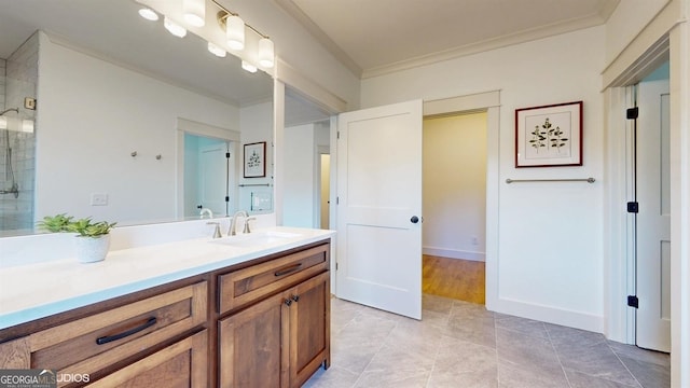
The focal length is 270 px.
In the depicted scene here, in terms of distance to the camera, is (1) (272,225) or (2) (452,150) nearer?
(1) (272,225)

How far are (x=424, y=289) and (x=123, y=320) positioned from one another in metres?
2.95

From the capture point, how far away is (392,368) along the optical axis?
1.73 m

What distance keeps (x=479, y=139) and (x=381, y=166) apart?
8.66ft

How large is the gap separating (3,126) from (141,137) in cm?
42

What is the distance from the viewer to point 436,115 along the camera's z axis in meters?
2.79

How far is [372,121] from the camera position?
8.64ft

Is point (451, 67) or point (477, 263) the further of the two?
point (477, 263)

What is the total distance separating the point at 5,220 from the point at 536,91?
3.34 meters

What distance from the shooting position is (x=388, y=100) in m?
3.07

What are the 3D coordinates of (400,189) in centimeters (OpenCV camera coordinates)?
(50, -4, 248)

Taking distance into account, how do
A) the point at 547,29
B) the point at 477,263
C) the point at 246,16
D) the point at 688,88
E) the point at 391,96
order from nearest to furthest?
the point at 688,88 → the point at 246,16 → the point at 547,29 → the point at 391,96 → the point at 477,263

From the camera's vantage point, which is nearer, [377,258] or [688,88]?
[688,88]

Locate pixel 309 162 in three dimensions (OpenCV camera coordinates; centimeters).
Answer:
(-51, -46, 397)

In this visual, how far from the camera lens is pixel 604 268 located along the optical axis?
2148 millimetres

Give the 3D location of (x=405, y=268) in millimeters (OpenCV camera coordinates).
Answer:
(550, 677, 2463)

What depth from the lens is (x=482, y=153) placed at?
4355 millimetres

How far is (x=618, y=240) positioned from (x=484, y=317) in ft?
3.77

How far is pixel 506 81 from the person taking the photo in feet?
8.21

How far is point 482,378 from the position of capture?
5.32ft

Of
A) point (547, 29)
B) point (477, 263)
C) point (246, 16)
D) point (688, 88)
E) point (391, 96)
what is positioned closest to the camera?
point (688, 88)

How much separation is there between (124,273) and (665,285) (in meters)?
3.04

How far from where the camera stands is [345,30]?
93.7 inches
